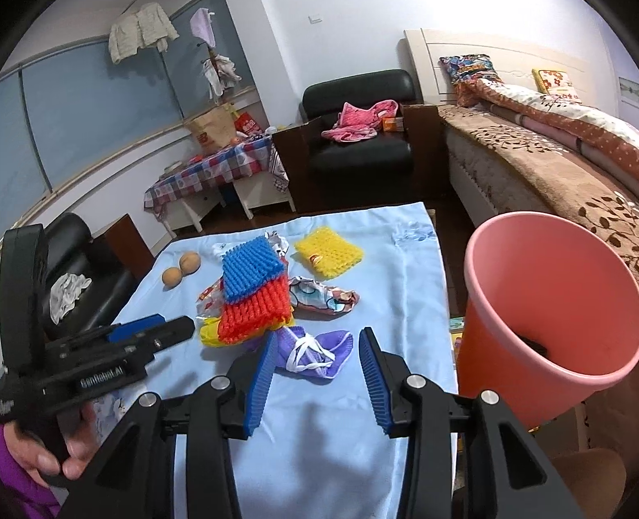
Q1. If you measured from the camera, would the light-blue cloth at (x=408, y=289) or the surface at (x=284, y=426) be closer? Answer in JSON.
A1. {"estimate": "surface at (x=284, y=426)"}

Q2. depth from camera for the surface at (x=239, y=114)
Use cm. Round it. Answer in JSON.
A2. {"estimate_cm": 183}

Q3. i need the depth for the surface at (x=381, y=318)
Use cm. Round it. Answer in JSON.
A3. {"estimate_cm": 22}

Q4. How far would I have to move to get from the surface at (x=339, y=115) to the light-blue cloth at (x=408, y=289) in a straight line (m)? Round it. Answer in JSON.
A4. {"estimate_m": 1.53}

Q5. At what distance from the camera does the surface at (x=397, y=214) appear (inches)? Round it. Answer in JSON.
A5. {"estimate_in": 13}

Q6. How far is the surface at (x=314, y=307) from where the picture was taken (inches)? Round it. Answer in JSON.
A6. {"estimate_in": 9}

